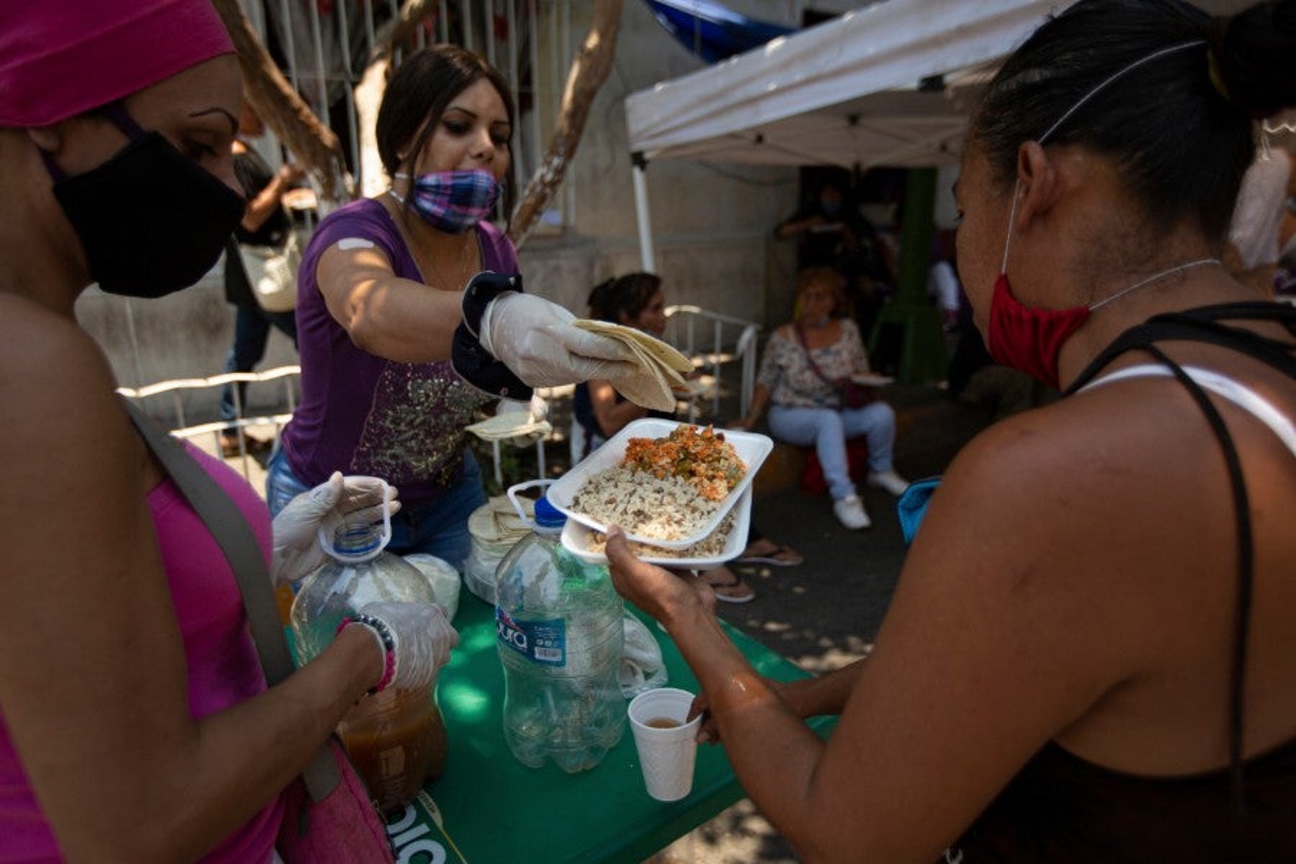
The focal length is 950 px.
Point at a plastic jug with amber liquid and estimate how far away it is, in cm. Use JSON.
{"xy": [389, 713], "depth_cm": 86.5}
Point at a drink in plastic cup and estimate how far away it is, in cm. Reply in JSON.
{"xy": [664, 740], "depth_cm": 84.8}
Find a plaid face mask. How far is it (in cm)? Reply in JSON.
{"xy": [452, 198], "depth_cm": 114.3}
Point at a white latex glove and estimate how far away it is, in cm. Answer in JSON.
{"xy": [549, 343], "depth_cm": 86.0}
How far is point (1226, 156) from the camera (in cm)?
64.2
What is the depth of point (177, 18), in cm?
60.6
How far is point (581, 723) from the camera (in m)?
0.96
